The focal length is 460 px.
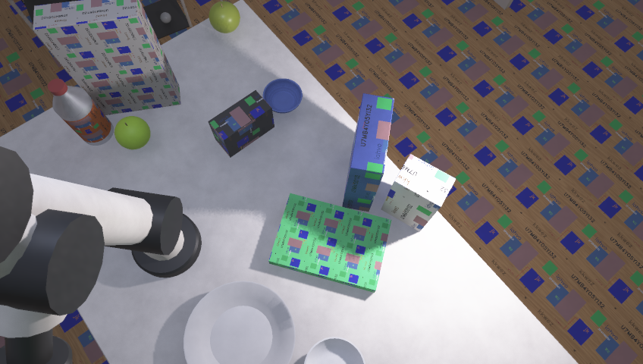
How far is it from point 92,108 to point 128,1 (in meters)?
0.243

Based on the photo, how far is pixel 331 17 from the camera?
211.9 centimetres

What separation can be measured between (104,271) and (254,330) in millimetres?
323

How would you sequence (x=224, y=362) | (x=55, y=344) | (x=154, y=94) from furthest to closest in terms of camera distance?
(x=154, y=94)
(x=224, y=362)
(x=55, y=344)

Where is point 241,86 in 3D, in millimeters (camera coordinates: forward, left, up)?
(1075, 188, 224)

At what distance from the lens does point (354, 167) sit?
777 mm

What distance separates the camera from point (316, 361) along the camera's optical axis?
85.3 cm

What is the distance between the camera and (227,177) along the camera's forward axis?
0.990 meters

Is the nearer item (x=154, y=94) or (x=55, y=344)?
(x=55, y=344)

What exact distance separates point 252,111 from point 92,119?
32.5cm

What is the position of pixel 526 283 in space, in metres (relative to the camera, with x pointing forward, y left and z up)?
(1.689, -0.757, -0.374)

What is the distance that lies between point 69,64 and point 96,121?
0.130 meters

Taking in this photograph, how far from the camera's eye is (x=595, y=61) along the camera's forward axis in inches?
81.42

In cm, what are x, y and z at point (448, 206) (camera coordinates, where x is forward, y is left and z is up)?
(179.2, -49.7, -9.6)

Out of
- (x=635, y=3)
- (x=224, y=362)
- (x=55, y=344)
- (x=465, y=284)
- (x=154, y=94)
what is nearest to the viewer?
(x=55, y=344)

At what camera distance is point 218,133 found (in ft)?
3.068

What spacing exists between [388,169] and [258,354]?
46.5 centimetres

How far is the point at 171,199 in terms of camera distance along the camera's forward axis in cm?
75.2

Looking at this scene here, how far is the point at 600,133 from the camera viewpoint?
6.332 feet

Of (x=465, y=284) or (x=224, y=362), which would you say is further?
(x=465, y=284)

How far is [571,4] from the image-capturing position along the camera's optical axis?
2186 millimetres

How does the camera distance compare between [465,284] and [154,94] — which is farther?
[154,94]

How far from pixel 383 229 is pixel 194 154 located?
17.39 inches
